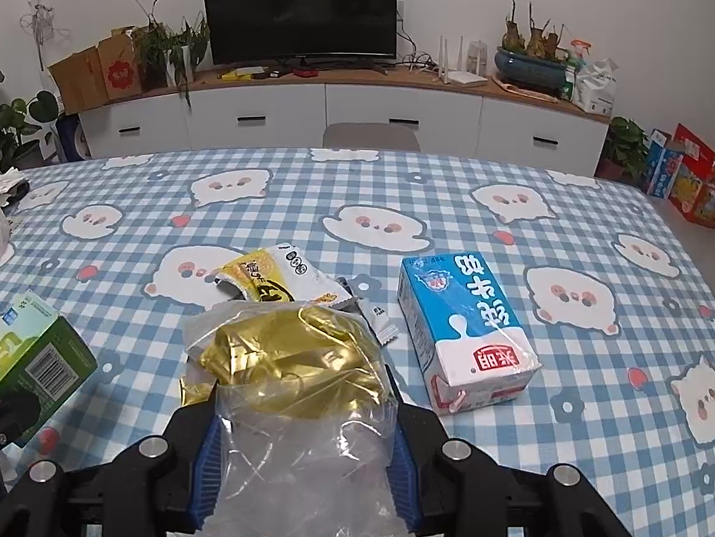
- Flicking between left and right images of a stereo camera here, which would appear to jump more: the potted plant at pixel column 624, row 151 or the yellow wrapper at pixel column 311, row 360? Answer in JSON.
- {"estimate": "the yellow wrapper"}
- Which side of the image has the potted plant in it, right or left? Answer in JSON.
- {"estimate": "right"}
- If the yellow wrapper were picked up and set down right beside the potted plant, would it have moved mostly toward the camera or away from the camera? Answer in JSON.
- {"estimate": "away from the camera"}
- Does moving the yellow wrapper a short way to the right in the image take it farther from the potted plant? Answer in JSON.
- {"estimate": "no"}
